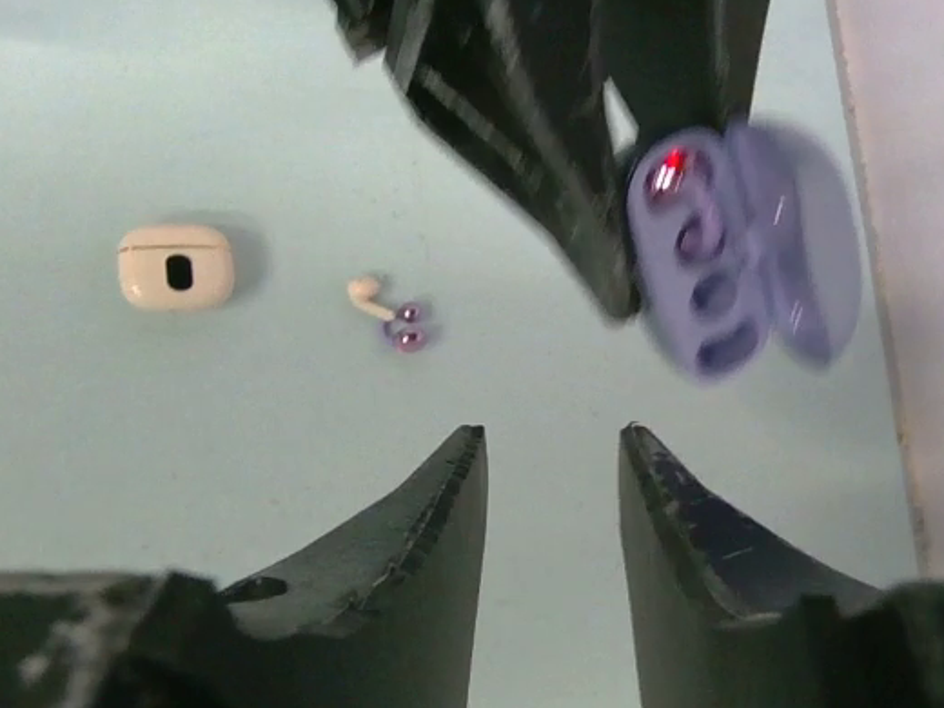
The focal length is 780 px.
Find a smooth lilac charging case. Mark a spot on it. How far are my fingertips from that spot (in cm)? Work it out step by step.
Where the fingertips would meet: pixel (552, 441), depth ≈ 14.9 cm
Smooth lilac charging case: pixel (743, 229), depth ≈ 17.8 cm
Ahead = object depth − fingertip depth = 17.8 − 14.9 = 2.9 cm
Right of the fingertips ≈ 4.3 cm
Down from the fingertips ≈ -4.5 cm
Total distance = √(ahead² + right² + down²) = √(2.9² + 4.3² + (-4.5)²) = 6.9 cm
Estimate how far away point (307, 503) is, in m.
0.414
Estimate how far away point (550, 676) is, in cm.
45.7
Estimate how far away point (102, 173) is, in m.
0.401
